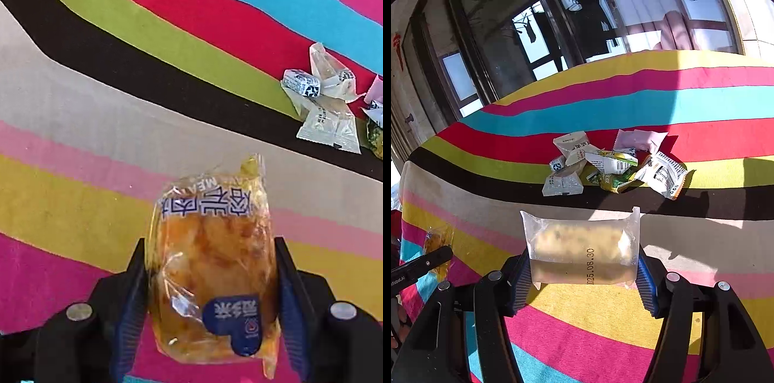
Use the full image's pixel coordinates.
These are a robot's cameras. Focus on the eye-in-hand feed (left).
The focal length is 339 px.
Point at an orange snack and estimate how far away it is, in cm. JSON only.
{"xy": [211, 270], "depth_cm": 8.8}
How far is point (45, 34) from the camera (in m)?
0.200
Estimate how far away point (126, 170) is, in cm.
18.1
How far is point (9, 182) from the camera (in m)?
0.148
